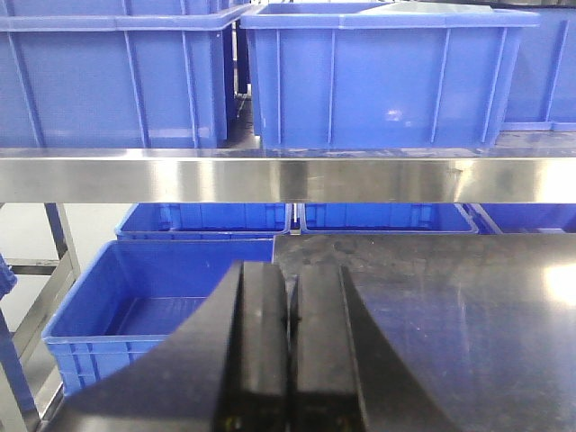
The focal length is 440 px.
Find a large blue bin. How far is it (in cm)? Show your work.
Position in the image: (345, 78)
Edge pixels: (251, 76), (511, 76)
Size in the image = 511 - 251 = 260 px
Real size ≈ 32.7 cm
Depth = focal length · real size / size in the image = 440 · 32.7 / 260 = 55.3 cm
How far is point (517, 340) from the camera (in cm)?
40.3
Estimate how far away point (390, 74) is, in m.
0.536
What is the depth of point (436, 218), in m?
1.229
